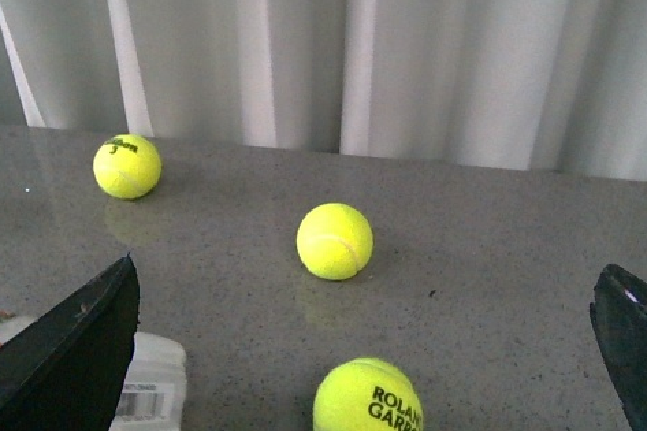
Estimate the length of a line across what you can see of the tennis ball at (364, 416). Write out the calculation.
Real span ≈ 6.4 cm
Endpoints: (313, 416), (423, 416)
Span in the image = 423 − 313 = 110 px
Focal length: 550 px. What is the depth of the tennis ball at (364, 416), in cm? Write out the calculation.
Distance from the camera = focal length × real span / span in the image = 550 × 6.4 / 110 = 32.0 cm
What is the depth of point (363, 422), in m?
0.30
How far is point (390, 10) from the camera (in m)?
0.58
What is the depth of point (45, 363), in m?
0.07
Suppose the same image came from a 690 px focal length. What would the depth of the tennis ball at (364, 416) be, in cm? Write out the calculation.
Distance from the camera = focal length × real span / span in the image = 690 × 6.4 / 110 = 40.1 cm
